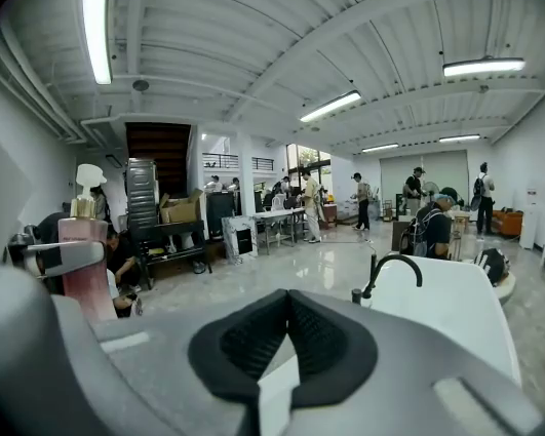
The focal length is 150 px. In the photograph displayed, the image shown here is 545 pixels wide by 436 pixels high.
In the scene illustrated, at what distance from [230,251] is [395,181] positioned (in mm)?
5924

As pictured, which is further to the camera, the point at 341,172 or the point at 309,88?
the point at 341,172

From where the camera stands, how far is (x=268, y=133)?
3.496 meters

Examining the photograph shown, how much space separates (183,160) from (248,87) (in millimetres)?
2578

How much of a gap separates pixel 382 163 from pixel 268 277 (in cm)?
572.4

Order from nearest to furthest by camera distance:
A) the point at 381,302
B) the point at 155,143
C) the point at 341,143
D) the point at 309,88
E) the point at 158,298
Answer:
1. the point at 381,302
2. the point at 158,298
3. the point at 309,88
4. the point at 155,143
5. the point at 341,143

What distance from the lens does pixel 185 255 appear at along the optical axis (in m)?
2.296

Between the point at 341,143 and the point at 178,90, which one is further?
the point at 341,143

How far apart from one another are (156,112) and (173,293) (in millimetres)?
3114

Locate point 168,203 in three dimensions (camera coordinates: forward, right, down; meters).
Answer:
(2.612, -1.917, -0.254)

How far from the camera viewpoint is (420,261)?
866mm

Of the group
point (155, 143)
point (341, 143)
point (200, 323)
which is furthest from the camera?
point (341, 143)

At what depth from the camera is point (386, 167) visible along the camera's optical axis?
4.745 m

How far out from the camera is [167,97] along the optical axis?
1945 mm

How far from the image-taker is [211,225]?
3143 mm

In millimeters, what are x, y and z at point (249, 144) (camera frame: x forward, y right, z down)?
(3215, -517, -1621)

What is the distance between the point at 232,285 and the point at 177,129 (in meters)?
3.335

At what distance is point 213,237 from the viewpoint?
3192 millimetres

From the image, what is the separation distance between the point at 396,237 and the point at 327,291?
1286 millimetres

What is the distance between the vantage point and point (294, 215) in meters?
3.631

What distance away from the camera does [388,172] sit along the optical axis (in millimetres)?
4729

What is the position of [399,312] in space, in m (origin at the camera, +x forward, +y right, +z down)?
(0.886, 0.988, 0.766)

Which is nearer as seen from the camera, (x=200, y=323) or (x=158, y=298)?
(x=200, y=323)
